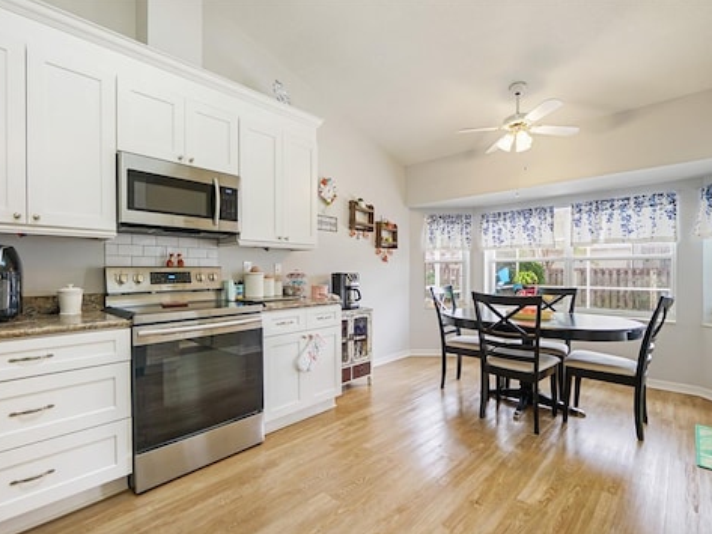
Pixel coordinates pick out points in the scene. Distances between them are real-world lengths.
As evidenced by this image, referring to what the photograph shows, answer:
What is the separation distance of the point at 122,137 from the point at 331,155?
7.48 feet

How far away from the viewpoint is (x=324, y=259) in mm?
3954

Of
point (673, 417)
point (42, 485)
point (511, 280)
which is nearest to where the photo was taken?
point (42, 485)

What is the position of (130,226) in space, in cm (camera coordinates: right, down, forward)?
(-141, -25, 222)

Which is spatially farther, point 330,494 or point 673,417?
point 673,417

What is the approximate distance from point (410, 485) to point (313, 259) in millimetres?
2318

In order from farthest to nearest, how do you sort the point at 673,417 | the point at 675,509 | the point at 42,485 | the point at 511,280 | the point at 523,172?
the point at 511,280
the point at 523,172
the point at 673,417
the point at 675,509
the point at 42,485

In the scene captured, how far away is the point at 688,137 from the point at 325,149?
3219 mm

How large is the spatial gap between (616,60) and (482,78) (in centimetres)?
98

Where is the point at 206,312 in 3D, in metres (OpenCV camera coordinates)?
(-0.91, 0.27, 2.17)

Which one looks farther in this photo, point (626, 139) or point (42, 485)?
point (626, 139)

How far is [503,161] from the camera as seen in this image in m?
4.28

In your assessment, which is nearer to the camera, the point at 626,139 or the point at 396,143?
the point at 626,139

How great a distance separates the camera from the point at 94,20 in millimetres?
2365

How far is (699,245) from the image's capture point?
12.1 feet

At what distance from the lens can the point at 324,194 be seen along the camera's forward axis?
392 cm

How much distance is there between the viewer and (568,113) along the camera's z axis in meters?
3.66

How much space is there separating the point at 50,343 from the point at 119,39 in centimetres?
174

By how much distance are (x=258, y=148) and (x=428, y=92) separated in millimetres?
1864

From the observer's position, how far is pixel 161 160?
2291 mm

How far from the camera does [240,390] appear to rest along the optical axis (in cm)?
237

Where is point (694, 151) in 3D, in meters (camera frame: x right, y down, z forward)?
(2.81, -0.97, 3.21)

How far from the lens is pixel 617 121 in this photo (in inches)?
141
